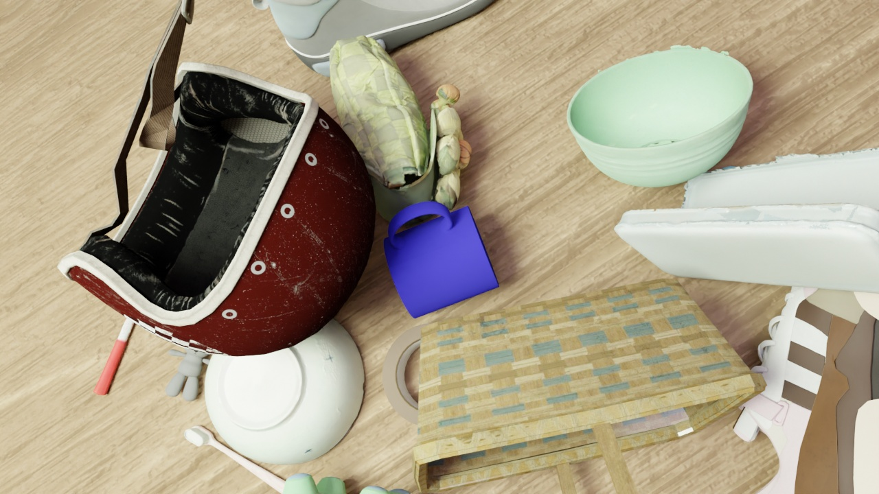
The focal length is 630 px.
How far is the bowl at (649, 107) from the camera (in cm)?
56.1
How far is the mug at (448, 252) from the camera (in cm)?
57.1
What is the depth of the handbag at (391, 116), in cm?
60.2
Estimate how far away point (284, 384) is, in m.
0.553
